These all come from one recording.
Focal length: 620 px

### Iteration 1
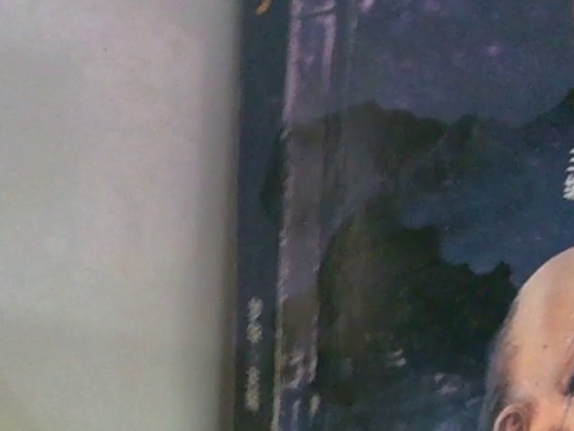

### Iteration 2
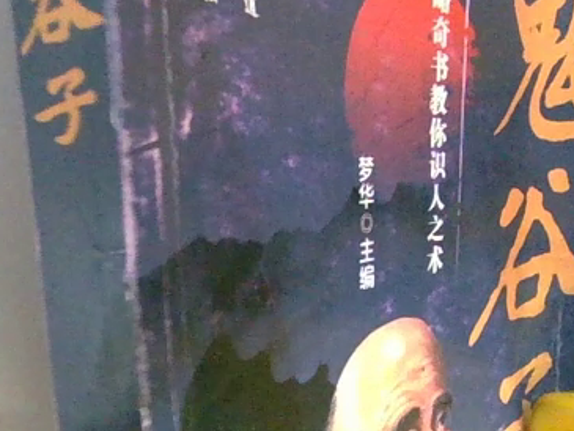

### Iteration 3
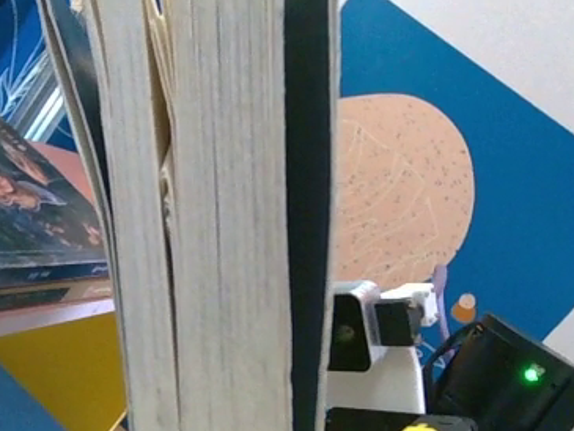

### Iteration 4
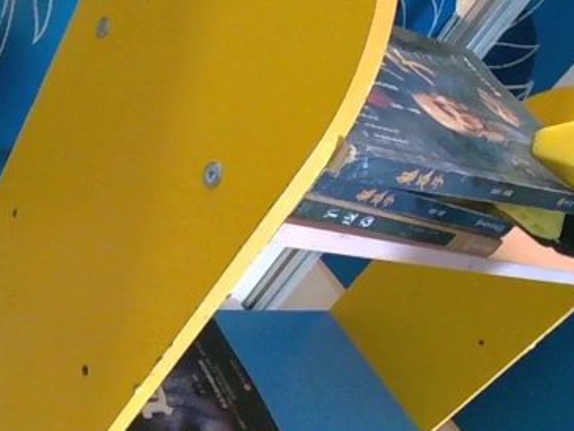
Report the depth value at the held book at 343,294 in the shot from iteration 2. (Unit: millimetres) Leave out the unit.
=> 89
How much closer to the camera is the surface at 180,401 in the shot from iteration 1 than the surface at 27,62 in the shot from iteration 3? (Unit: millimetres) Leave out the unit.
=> 645
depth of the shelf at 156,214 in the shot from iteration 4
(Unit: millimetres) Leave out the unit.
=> 288
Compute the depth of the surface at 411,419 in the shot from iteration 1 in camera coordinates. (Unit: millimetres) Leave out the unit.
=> 94
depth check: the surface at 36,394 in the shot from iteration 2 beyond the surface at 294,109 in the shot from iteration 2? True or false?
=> True.
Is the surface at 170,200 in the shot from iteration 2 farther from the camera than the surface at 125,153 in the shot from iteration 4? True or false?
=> False.
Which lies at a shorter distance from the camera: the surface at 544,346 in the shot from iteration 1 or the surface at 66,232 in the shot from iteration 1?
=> surface at 66,232 in the shot from iteration 1
